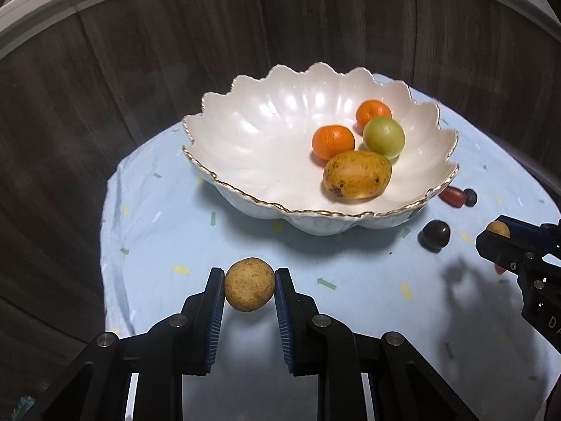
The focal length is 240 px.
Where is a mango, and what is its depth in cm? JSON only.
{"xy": [357, 174], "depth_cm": 19.0}
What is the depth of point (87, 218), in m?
0.371
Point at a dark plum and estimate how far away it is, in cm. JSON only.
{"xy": [435, 234], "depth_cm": 15.9}
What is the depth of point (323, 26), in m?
0.423
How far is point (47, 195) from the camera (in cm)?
29.1
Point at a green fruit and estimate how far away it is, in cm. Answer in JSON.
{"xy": [384, 136], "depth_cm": 20.9}
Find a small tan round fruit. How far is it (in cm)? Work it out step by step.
Location: (250, 284)
Edges: (248, 258), (251, 312)
Size in pixels = sqrt((251 - 248)**2 + (312 - 258)**2) = 54 px
Actual size ~ 2.7 cm
Depth = focal length * actual size / size in pixels = 240 * 2.7 / 54 = 12.0 cm
